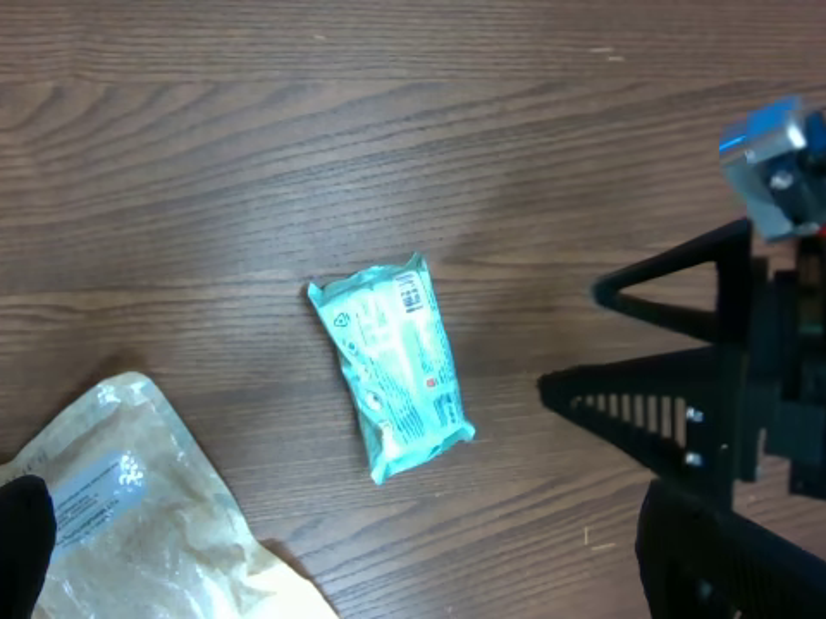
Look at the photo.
**Tell me how far the end effector's fingertips are from the teal packet at pixel (377, 306).**
~254 mm.

